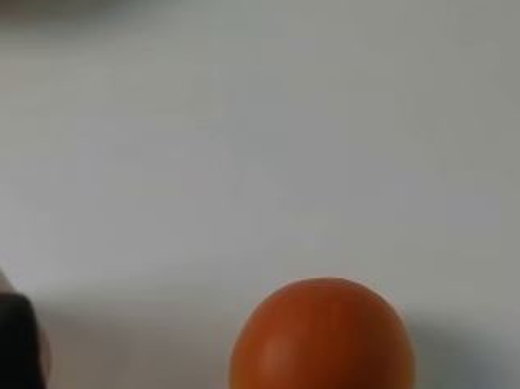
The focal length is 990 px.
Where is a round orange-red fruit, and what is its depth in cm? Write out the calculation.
Pixel: (322, 371)
Endpoints: (231, 369), (414, 369)
Apparent size = 414 − 231 = 183 px
True size ≈ 6.4 cm
Depth = focal length × true size / apparent size = 990 × 6.4 / 183 = 34.6 cm
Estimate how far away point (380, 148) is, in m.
0.463
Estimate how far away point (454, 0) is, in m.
0.526
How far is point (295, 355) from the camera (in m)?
0.334
